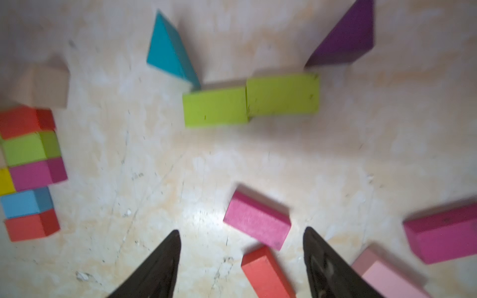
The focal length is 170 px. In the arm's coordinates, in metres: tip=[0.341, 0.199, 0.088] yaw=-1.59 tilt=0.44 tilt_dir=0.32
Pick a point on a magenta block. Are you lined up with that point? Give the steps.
Magenta block: at (252, 217)
Where the gripper would land: (250, 198)
Error right in the image: about 0.002 m
Error up in the image: about -0.016 m
Image right, in the arm's axes = (cos(yaw), sin(yaw)) = (cos(-1.59), sin(-1.59)) = (-0.019, -1.000)
Image up, in the arm's axes = (-sin(yaw), cos(yaw)) = (1.000, -0.019)
Move = error right * image right + error up * image up = 0.002 * (-0.019, -1.000) + (-0.016) * (1.000, -0.019) = (-0.016, -0.002) m
New position = tip + move = (0.341, 0.199) + (-0.016, -0.002) = (0.325, 0.197) m
Distance to move = sqrt((-0.016)^2 + (-0.002)^2) = 0.016 m
Lined up (within 0.02 m)? 0.016 < 0.02, so yes
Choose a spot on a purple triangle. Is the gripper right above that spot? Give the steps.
Purple triangle: at (348, 41)
Where the gripper would land: (250, 198)
Error right in the image: about 0.071 m
Error up in the image: about 0.119 m
Image right, in the arm's axes = (cos(yaw), sin(yaw)) = (cos(-1.59), sin(-1.59)) = (-0.019, -1.000)
Image up, in the arm's axes = (-sin(yaw), cos(yaw)) = (1.000, -0.019)
Move = error right * image right + error up * image up = 0.071 * (-0.019, -1.000) + 0.119 * (1.000, -0.019) = (0.118, -0.073) m
New position = tip + move = (0.341, 0.199) + (0.118, -0.073) = (0.459, 0.126) m
Distance to move = sqrt(0.118^2 + (-0.073)^2) = 0.139 m
Lined up (within 0.02 m)? 0.139 >= 0.02, so no
